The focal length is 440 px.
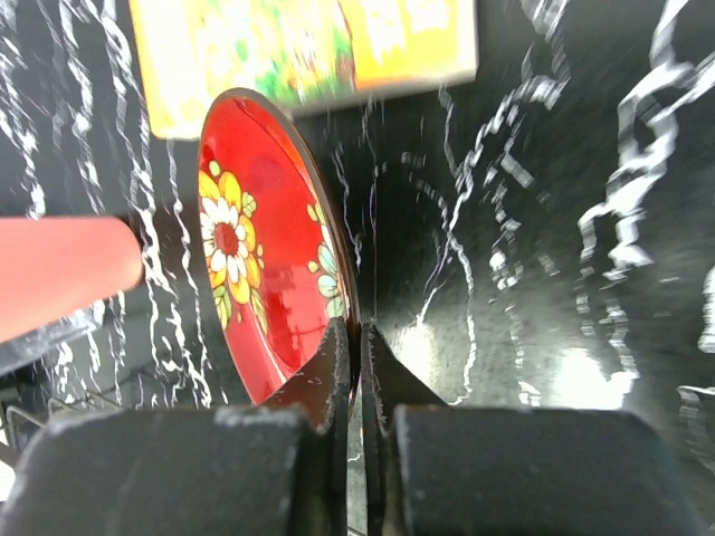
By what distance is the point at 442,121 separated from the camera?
0.22 meters

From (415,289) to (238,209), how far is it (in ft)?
0.34

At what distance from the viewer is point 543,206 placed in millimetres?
206

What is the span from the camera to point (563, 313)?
21.3cm

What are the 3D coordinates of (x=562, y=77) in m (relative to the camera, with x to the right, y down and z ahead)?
(0.088, -0.086, 0.191)

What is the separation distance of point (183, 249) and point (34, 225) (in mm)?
95

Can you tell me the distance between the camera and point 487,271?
22.6cm

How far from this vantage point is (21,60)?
36.2 cm

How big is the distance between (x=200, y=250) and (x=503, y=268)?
0.695 ft

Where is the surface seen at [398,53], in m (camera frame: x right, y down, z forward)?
(0.016, -0.099, 0.196)

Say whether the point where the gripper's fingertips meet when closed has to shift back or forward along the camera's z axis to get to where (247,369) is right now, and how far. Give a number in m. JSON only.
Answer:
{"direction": "forward", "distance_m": 0.076}

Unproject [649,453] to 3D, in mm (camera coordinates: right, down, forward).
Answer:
(21, 13, 31)

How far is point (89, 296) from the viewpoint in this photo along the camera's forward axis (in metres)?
0.32

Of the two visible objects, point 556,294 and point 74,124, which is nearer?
point 556,294

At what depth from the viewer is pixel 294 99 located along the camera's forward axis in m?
0.23

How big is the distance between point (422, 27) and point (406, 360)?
17.4cm

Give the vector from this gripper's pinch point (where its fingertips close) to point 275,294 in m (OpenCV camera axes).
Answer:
(-0.038, -0.010, 0.051)

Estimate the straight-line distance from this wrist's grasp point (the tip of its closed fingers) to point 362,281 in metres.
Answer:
0.11

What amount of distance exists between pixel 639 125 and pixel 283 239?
15.7cm

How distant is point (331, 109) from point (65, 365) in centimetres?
40.1

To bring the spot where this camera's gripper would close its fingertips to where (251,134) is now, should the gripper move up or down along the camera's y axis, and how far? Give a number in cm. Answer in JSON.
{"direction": "up", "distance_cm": 7.4}

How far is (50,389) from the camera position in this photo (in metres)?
0.47

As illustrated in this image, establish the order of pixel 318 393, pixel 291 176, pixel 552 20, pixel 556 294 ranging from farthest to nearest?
pixel 556 294 > pixel 552 20 > pixel 291 176 > pixel 318 393

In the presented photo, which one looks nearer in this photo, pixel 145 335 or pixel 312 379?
pixel 312 379

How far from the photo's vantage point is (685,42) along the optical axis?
169 millimetres

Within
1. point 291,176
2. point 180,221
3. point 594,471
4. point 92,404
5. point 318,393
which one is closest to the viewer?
point 594,471

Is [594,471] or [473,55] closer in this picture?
[594,471]
